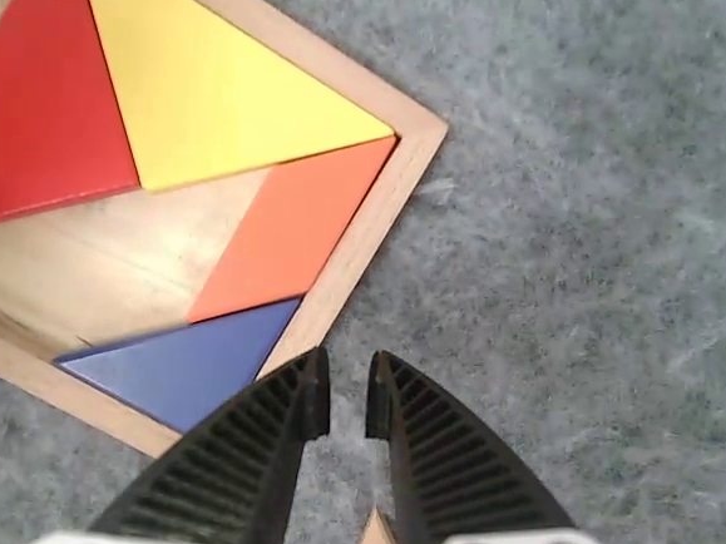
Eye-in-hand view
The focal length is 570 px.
### How far would I have to move to get from the spot at pixel (146, 89) to the spot at pixel (694, 198) in a straight line?
[A] 162 mm [B] 85 mm [C] 44 mm [D] 23 mm
A

### i need the depth for the spot at pixel (694, 198)
[A] 175 mm [B] 83 mm [C] 367 mm [D] 771 mm
A

### Estimate how far from the lens the spot at pixel (105, 325) is.
[A] 159 mm [B] 45 mm [C] 24 mm [D] 84 mm
A

### Can you tell if the spot at pixel (146, 89) is closer to the camera than the spot at pixel (518, 297)?
[A] No [B] Yes
B

### I'm wondering how far the spot at pixel (6, 77) is from the spot at pixel (518, 297).
[A] 60 mm [B] 96 mm [C] 153 mm
C

### Tell me the distance from the camera to the spot at pixel (373, 489).
[A] 172 mm [B] 109 mm
A

### Can you tell if the spot at pixel (276, 202) is more than 60 mm away from the camera?
[A] No [B] Yes
B

